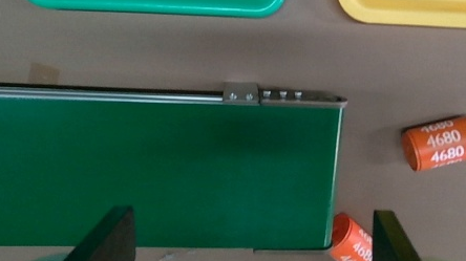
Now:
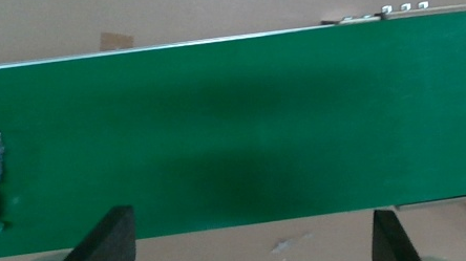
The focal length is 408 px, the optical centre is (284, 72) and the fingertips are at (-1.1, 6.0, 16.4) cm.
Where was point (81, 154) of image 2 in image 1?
out of view
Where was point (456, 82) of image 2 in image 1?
[315, 161]
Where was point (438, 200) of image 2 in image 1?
[287, 250]
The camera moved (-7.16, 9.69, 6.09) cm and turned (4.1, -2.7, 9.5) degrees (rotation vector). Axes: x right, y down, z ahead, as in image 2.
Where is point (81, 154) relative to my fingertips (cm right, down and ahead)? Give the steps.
Match in image 1: out of view, so can't triangulate
Depth ≈ 30.7 cm
Right of the camera ≈ -15.4 cm
Down from the camera ≈ 6.3 cm
From the fingertips = (right, down, depth) − fingertips = (-15.4, 6.3, 30.7) − (-1.1, 6.0, 16.4) = (-14.3, 0.3, 14.3) cm
Between the fingers? no
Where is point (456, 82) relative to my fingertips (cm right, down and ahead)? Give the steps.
Match in image 1: (315, 161)
Lens distortion: small
Without the rotation = (315, 161) rotated by (-4.1, 2.7, -9.5) degrees = (352, 184)
Shift in x = 352 − 456 = -104 px
Pixels from centre = 352 − 284 = 68 px
Depth = (focal length × move right − pixels from centre × move ahead) / shift = (408 × (-7.16) − 68 × 6.09) / (-104) = (-2921.28 − 414.12) / (-104) = -3335.4 / (-104) = 32.1 cm
Right of the camera = (x − centre x) × depth / focal length = (456 − 284) × 32.1 / 408 = 13.5 cm
Down from the camera = (y − centre y) × depth / focal length = (82 − 72) × 32.1 / 408 = 0.8 cm
From the fingertips = (right, down, depth) − fingertips = (13.5, 0.8, 32.1) − (-1.1, 6.0, 16.4) = (14.6, -5.2, 15.7) cm
Between the fingers? no
